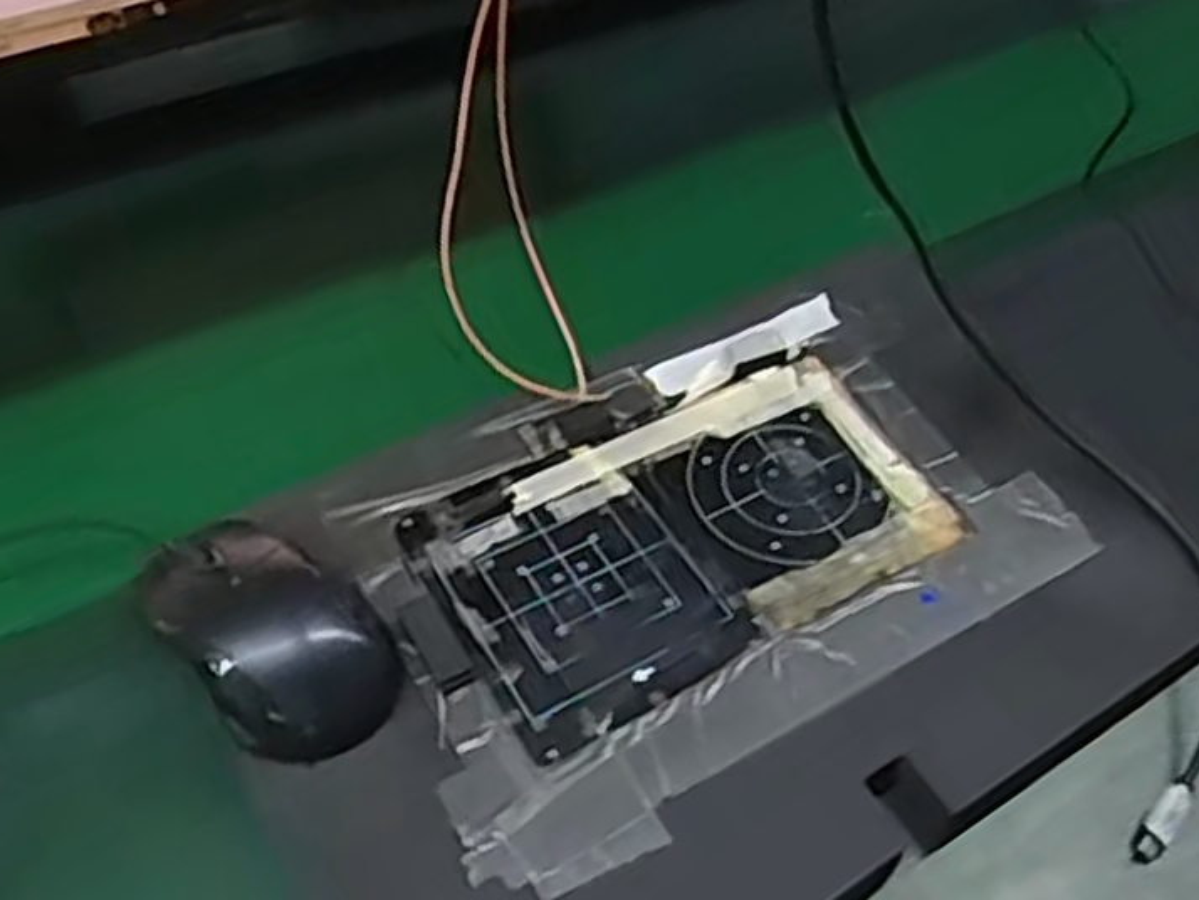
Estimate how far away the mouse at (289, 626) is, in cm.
46.4
